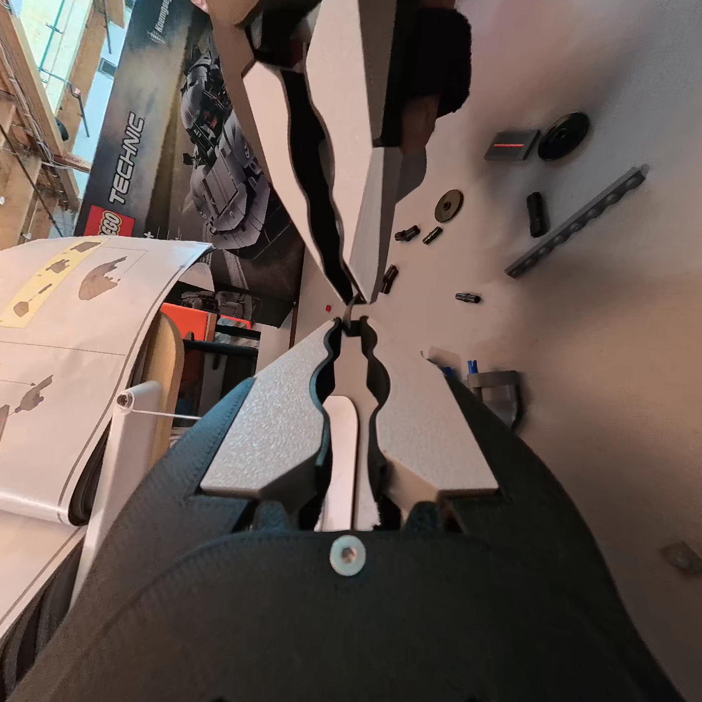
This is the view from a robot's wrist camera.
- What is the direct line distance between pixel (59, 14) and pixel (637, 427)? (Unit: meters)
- From pixel (59, 14) to pixel (637, 427) it is 8.043 m.
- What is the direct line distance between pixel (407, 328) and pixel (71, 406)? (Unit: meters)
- From pixel (407, 328) to pixel (71, 406) it is 0.248 m.
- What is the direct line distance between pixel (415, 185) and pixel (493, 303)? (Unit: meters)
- From pixel (415, 185) to pixel (493, 303) it is 0.087 m.
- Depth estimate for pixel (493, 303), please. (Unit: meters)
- The distance from the camera to pixel (493, 303) is 0.181 m.
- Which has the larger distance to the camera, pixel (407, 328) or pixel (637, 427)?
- Checking pixel (407, 328) against pixel (637, 427), the farther from the camera turns out to be pixel (407, 328).
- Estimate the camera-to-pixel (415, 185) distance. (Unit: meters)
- The estimated depth of pixel (415, 185) from the camera is 0.138 m.
